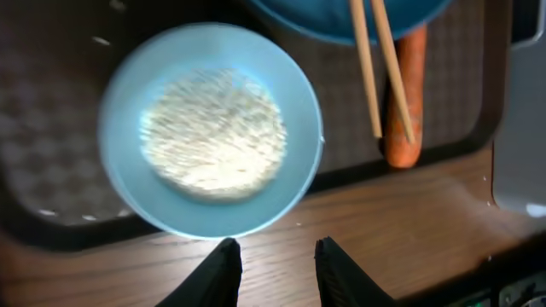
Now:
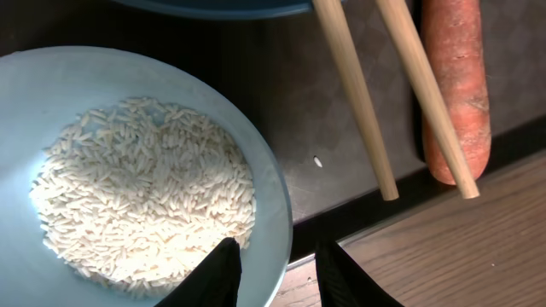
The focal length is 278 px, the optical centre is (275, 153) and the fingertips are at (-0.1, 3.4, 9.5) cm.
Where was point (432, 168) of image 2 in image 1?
[388, 156]
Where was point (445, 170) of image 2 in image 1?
[397, 156]
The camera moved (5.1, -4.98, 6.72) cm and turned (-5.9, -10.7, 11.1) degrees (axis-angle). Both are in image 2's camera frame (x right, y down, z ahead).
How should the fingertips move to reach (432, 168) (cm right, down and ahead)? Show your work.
Same point in image 1: (388, 156)
Lens distortion: small
Without the rotation = (388, 156) rotated by (5.9, 10.7, -11.1) degrees = (451, 97)
Shift in y = 97 - 168 = -71 px
Pixels from centre = 97 - 153 = -56 px
Depth = (focal length * move down - pixels from centre * move ahead) / shift = (278 * (-4.98) - (-56) * 6.72) / (-71) = (-1384.44 - (-376.32)) / (-71) = -1008.12 / (-71) = 14.2 cm
Right of the camera: about 8.2 cm
Down from the camera: about 0.7 cm
From the fingertips = (right, down, depth) - fingertips = (8.2, 0.7, 14.2) - (-0.1, 3.4, 9.5) = (8.3, -2.7, 4.7) cm
Would closing now pinch that exact spot? no
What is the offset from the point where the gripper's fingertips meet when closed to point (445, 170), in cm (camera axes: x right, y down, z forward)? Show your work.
Same point in image 1: (397, 156)
Lens distortion: small
Without the rotation = (397, 156) rotated by (5.9, 10.7, -11.1) degrees = (462, 94)
Shift in y = 94 - 170 = -76 px
Pixels from centre = 94 - 153 = -59 px
Depth = (focal length * move down - pixels from centre * move ahead) / shift = (278 * (-4.98) - (-59) * 6.72) / (-76) = (-1384.44 - (-396.48)) / (-76) = -987.96 / (-76) = 13.0 cm
Right of the camera = (x - centre x) * depth / focal length = (445 - 275) * 13.0 / 278 = 7.9 cm
Down from the camera = (y - centre y) * depth / focal length = (170 - 153) * 13.0 / 278 = 0.8 cm
From the fingertips = (right, down, depth) - fingertips = (7.9, 0.8, 13.0) - (-0.1, 3.4, 9.5) = (8.0, -2.6, 3.5) cm
Would closing now pinch that exact spot? no
